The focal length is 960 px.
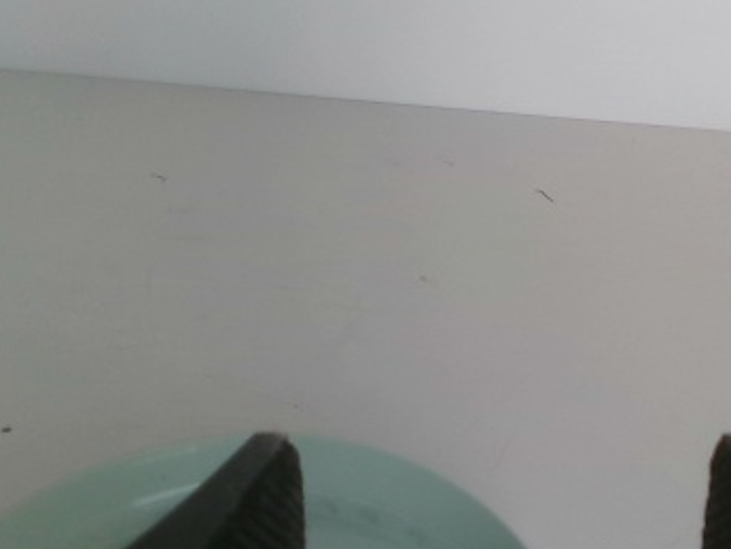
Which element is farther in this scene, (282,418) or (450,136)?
(450,136)

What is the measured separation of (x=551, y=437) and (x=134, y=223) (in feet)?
0.792

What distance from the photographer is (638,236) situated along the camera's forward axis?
49.2 cm

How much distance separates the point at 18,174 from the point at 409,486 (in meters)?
0.312

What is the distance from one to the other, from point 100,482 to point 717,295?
28.7 centimetres

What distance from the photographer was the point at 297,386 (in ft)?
1.277

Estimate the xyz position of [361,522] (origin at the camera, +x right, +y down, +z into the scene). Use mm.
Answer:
(-1, 83, 326)

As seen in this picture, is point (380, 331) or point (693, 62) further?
point (693, 62)

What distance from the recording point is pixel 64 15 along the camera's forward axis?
62.2 centimetres

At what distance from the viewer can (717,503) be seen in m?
0.110

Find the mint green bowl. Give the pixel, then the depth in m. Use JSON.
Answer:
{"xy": [376, 518], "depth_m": 0.325}

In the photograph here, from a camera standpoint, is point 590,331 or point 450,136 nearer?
point 590,331

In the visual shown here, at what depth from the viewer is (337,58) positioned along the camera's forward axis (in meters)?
0.609

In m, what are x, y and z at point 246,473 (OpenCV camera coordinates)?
(-0.012, 0.021, 0.103)

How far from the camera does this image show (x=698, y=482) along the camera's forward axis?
345 mm

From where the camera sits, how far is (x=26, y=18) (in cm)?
62.7

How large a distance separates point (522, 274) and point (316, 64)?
23.1 cm

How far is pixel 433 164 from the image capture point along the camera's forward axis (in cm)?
55.6
